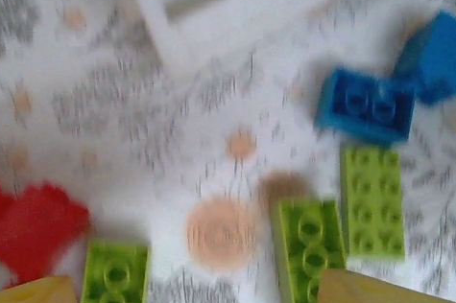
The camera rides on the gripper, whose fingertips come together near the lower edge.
Input: What left/right and up/down correction puts the blue brick seen at (362,105) dead ahead of the jaws?
1. 9.6 centimeters left / 0.5 centimeters up 2. 9.6 centimeters right / 0.5 centimeters up
Output: 2
Input: Does the direction the gripper faces take it within 5.1 centimeters of the lime green brick seen at (372,217)?
1. Yes 2. No
Output: 2
Input: In the approach direction, what's the distance between the fingertips and the lime green brick seen at (372,217)?
1. 1.5 centimeters 2. 5.3 centimeters 3. 10.2 centimeters 4. 2.8 centimeters
Output: 3
Input: How far does the blue brick seen at (362,105) lie from the point of view of this shot?
1. 4.4 centimeters 2. 12.5 centimeters 3. 21.1 centimeters 4. 7.5 centimeters
Output: 3
